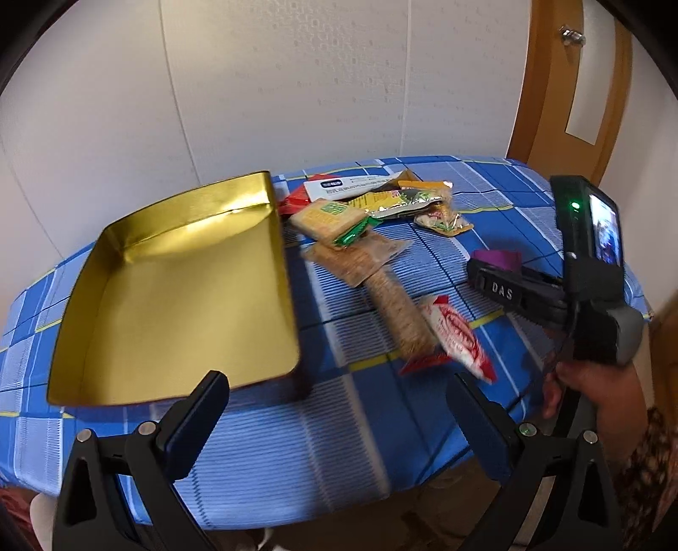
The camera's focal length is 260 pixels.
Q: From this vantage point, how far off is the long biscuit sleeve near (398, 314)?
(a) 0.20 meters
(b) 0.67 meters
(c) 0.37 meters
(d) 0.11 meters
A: (a) 0.20 meters
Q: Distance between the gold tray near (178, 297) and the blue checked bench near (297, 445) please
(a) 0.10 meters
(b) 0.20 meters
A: (b) 0.20 meters
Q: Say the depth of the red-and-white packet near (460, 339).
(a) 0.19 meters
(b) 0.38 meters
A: (a) 0.19 meters
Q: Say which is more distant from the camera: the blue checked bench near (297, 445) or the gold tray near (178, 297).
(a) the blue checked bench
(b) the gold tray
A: (b) the gold tray
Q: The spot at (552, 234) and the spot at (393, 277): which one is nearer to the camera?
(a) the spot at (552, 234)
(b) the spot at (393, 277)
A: (b) the spot at (393, 277)
